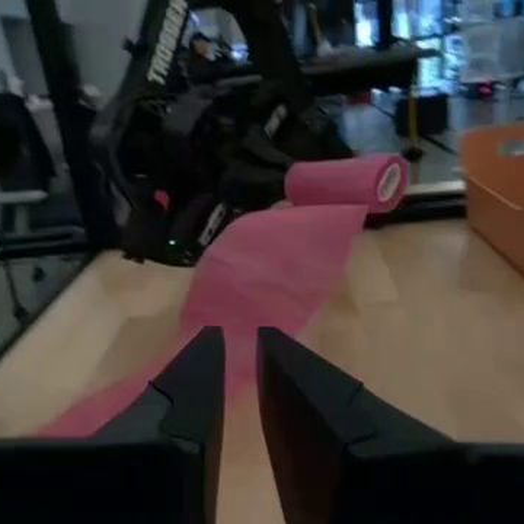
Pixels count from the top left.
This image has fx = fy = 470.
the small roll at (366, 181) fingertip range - 10.3 inches
